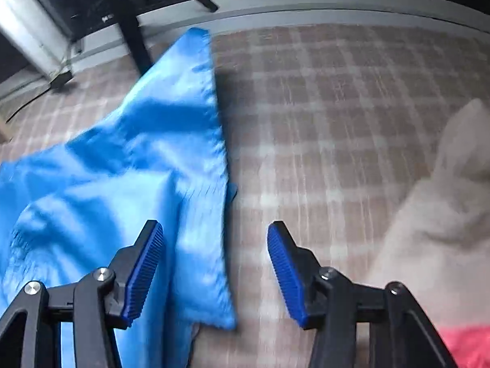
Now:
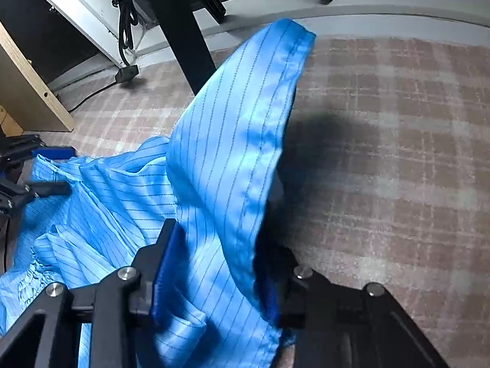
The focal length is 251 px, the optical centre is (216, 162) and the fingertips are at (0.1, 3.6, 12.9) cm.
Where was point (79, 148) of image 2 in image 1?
[24, 150]
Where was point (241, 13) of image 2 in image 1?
[152, 23]
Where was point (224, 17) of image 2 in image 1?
[140, 27]
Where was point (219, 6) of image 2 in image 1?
[136, 19]
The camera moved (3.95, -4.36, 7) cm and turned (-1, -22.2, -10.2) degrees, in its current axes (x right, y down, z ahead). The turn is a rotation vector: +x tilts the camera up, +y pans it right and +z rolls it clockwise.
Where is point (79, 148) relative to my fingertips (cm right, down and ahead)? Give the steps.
In image 1: (24, 150)
Lens distortion: too large to triangulate
Depth by eye: about 29.8 cm
Right of the camera: about -18.3 cm
Down from the camera: about -1.9 cm
Offset = (right, down, depth) - fingertips = (-18.3, -1.9, 29.8) - (0.1, 3.6, 12.9) = (-18.4, -5.5, 16.9) cm
Between the fingers? no
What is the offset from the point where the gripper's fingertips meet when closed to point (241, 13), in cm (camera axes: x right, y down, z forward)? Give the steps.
In image 1: (152, 23)
Lens distortion: too large to triangulate
Depth by eye: about 22.7 cm
Right of the camera: about 2.6 cm
Down from the camera: about -15.5 cm
Offset = (right, down, depth) - fingertips = (2.6, -15.5, 22.7) - (0.1, 3.6, 12.9) = (2.5, -19.1, 9.8) cm
Between the fingers? no
